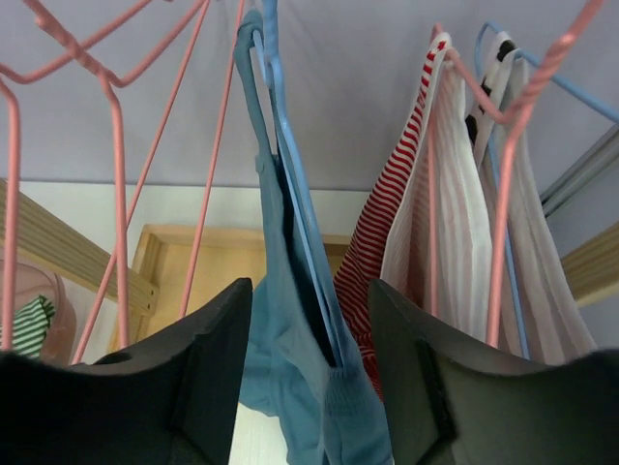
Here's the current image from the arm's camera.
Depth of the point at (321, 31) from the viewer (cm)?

I'd say 39.4 cm.

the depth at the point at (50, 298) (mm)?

The point at (50, 298) sits about 564 mm away.

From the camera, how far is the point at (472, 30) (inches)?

I'd say 15.1 in.

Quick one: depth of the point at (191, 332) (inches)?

The camera is 3.5 in from the point at (191, 332).

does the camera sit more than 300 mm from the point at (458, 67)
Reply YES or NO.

NO

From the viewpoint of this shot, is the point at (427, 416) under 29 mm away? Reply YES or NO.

NO

